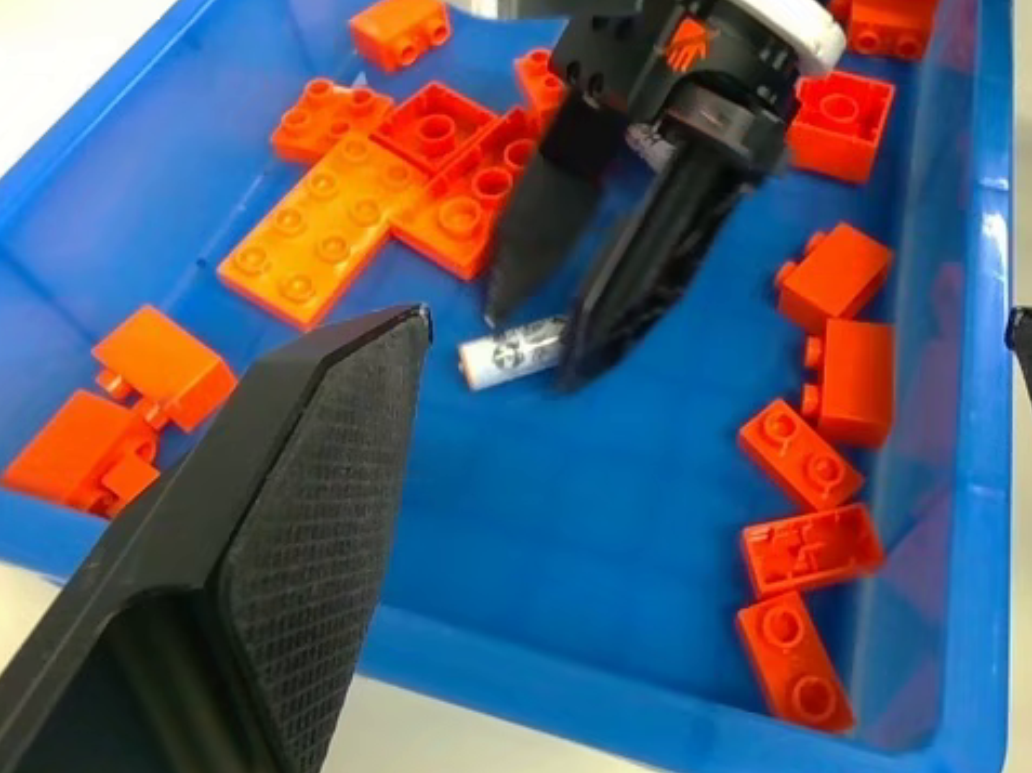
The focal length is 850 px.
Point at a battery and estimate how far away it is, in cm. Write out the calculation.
Position in the image: (503, 358)
Edge pixels: (460, 370), (562, 339)
Apparent span = √((562 − 460)² + (370 − 339)²) = 107 px
Real span ≈ 2.8 cm
Distance = focal length × real span / apparent span = 850 × 2.8 / 107 = 22.2 cm
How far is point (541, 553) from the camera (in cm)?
20.4
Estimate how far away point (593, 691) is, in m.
0.136
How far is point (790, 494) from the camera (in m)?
0.209
